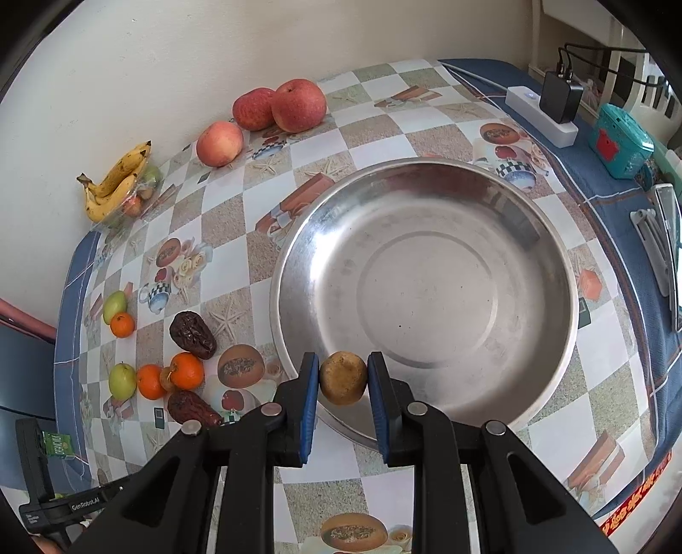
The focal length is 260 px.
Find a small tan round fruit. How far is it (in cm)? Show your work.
Pixel: (344, 370)
Edges: (343, 351), (343, 405)
Size in pixels = 405 - 351 = 54 px
Real size: about 2.3 cm
Distance from the camera = focal length * real size / size in pixels = 260 * 2.3 / 54 = 11.1 cm
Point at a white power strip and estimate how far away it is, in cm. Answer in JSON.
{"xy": [527, 106], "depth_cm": 21.2}
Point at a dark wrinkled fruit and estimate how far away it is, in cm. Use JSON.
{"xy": [190, 333], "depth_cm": 20.9}
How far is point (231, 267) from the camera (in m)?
0.251
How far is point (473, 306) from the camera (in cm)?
18.0
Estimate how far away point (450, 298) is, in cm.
18.7
